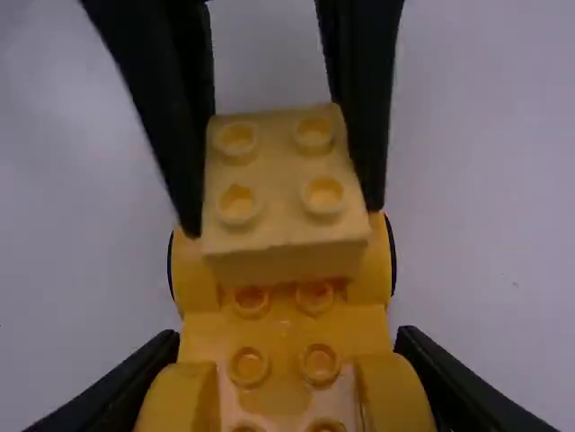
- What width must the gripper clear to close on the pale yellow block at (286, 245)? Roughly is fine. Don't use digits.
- three centimetres
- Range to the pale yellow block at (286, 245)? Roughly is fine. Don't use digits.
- seven centimetres
